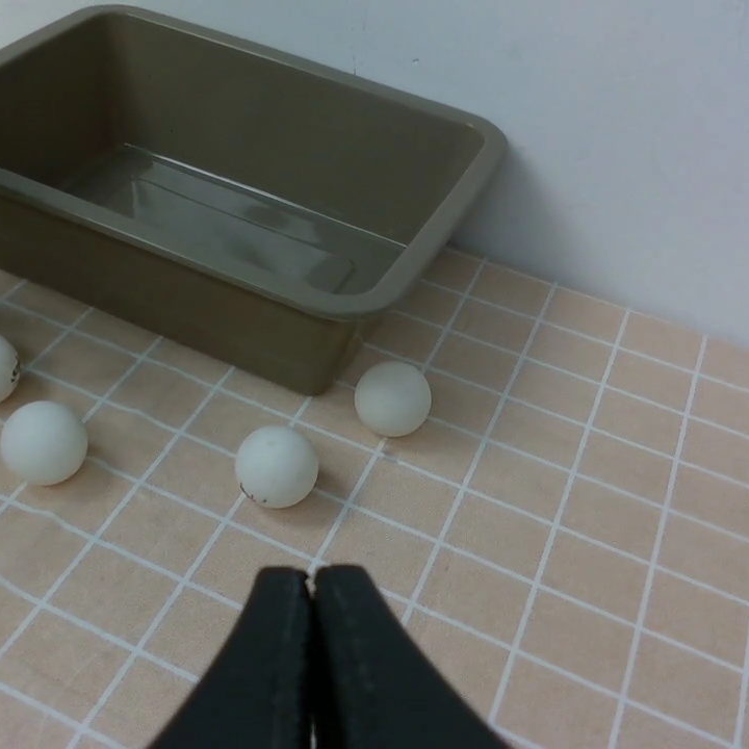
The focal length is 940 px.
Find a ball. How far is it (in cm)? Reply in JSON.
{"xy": [277, 454], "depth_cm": 43.7}
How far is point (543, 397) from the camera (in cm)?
53.7
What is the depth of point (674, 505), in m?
0.485
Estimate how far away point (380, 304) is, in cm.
43.9
